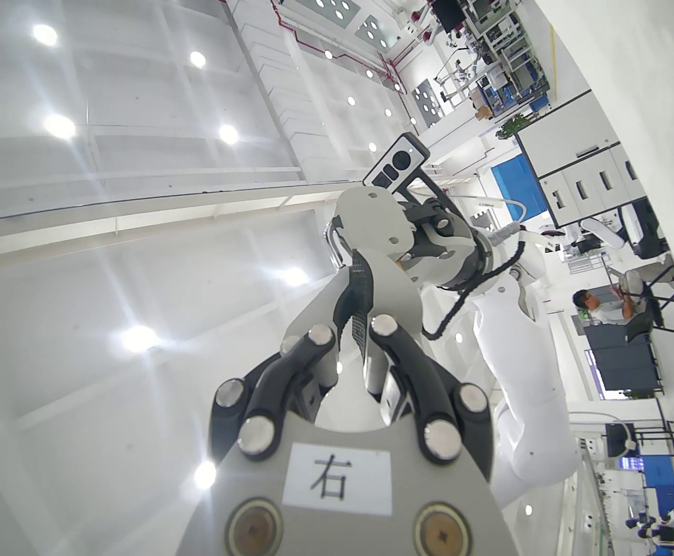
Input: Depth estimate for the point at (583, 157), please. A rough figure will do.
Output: 1.5 m
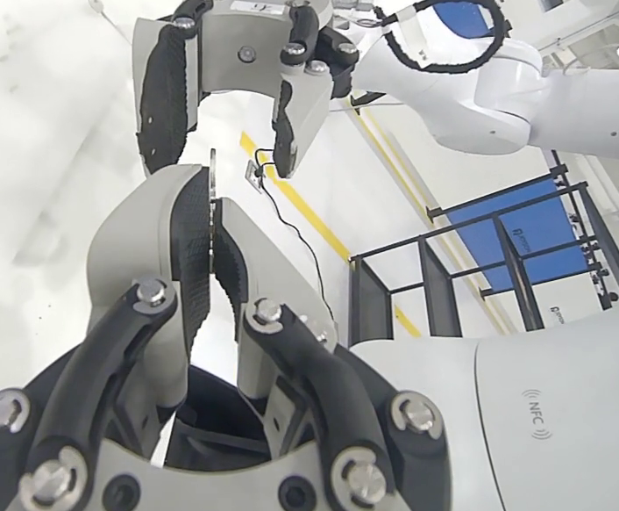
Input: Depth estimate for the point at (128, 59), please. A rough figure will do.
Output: 0.3 m
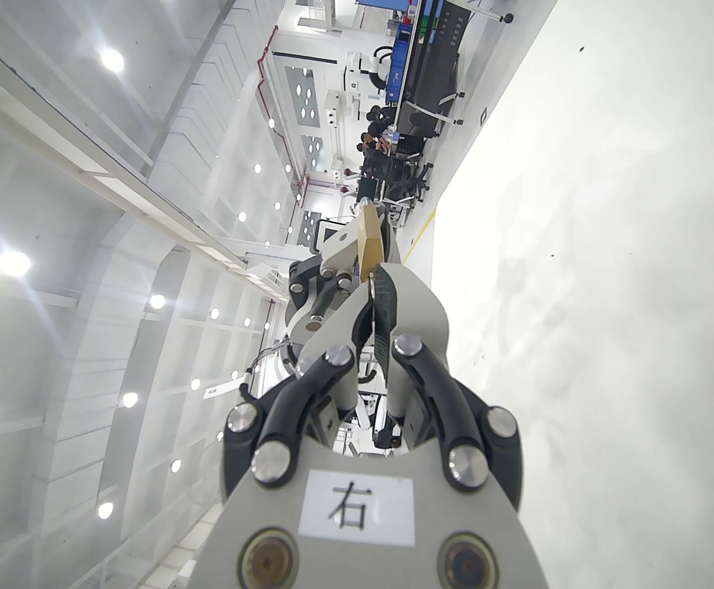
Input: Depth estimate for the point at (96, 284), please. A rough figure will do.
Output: 2.8 m
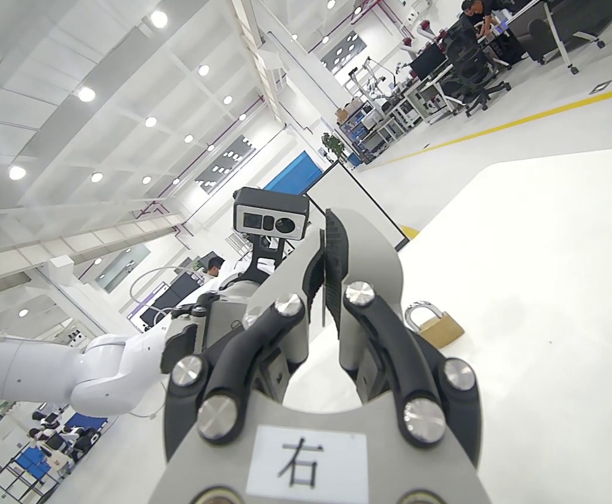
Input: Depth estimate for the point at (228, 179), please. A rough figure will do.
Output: 5.8 m
